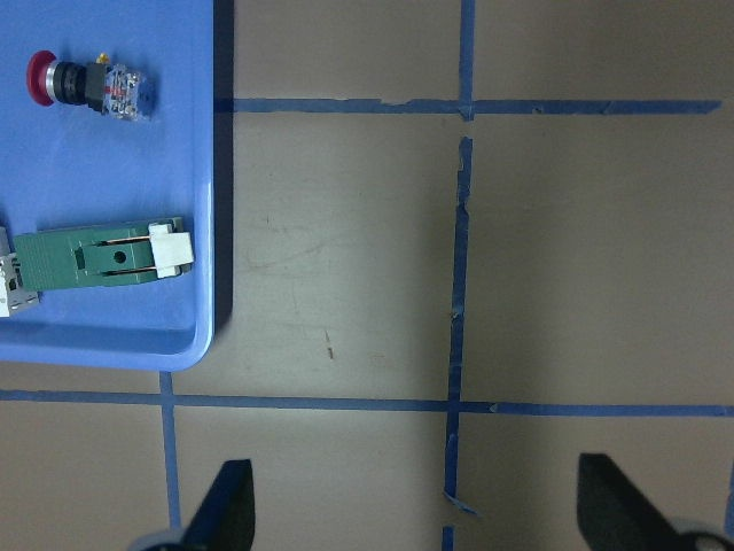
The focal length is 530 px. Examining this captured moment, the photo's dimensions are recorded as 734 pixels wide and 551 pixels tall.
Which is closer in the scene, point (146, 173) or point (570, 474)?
point (146, 173)

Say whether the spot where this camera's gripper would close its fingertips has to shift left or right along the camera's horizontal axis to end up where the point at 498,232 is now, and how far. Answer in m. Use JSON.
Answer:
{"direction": "right", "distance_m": 0.085}

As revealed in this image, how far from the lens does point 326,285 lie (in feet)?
1.375

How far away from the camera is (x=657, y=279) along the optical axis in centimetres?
41.2

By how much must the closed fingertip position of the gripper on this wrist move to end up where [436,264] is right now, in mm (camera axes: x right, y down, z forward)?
(38, -66, 253)

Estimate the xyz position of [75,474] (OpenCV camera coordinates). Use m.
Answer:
(-0.256, 0.173, 0.456)

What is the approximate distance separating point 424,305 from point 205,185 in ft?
0.621

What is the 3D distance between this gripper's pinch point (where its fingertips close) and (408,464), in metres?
0.303

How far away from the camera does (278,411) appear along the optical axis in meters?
0.440

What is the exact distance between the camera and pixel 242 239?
0.414 metres

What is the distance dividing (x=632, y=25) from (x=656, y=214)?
0.137 meters

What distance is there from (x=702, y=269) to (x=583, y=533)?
34.0cm

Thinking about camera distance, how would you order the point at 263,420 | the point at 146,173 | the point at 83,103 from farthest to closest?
the point at 263,420, the point at 146,173, the point at 83,103

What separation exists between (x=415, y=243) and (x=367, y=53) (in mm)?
144

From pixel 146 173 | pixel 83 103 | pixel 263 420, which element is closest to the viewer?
pixel 83 103

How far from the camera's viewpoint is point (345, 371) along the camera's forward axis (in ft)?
1.417

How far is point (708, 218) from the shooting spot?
0.402 metres

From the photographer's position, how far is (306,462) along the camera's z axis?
44.8cm

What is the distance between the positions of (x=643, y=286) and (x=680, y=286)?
28 mm

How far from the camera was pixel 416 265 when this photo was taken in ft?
1.359

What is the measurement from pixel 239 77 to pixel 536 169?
23.1 cm

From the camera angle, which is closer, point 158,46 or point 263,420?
point 158,46

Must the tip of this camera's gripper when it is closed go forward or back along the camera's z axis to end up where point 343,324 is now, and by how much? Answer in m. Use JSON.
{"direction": "forward", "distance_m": 0.264}

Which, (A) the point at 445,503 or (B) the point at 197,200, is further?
(A) the point at 445,503

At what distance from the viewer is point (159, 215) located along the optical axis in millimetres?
410

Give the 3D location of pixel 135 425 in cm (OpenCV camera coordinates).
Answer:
(-19.9, 12.7, 44.6)

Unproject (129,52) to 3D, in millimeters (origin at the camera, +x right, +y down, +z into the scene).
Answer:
(-179, -164, 390)
